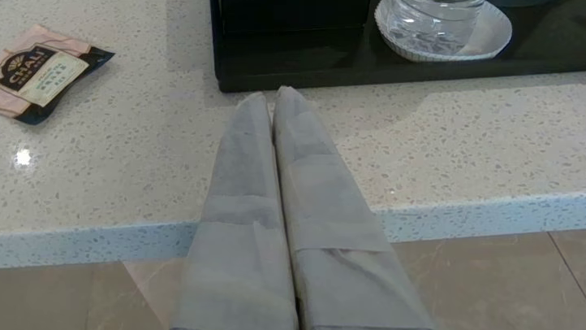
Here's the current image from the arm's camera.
- How much depth separates pixel (x=533, y=159) from pixel (x=10, y=20), in centimetres? Round it. Answer in JSON.
- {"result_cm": 7}
- camera to pixel (x=147, y=312) distance pls
Report lengths in centimetres. Round it. Answer in JSON.
- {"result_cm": 118}
- Pixel (x=561, y=243) is how far from pixel (x=533, y=159), in centimetres? Round it. Answer in JSON.
- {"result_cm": 114}
- Does the camera see pixel (x=583, y=17) from a shorter distance than pixel (x=548, y=262)? Answer in JSON.
- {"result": true}
- In this picture, how far from the camera is pixel (x=561, y=243), in centimetres? Round it. Answer in JSON.
- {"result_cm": 137}
- Distance of pixel (x=583, y=17) relative to pixel (x=548, y=262), in centimetres? Round it. Answer in JSON.
- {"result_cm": 100}
- what depth is pixel (x=566, y=19) at
Report lengths in centimetres. Round it. Answer in JSON.
- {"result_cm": 47}
- How far is pixel (x=10, y=20) to pixel (x=566, y=19), in centimetres? Round it. Answer in JSON.
- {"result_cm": 47}
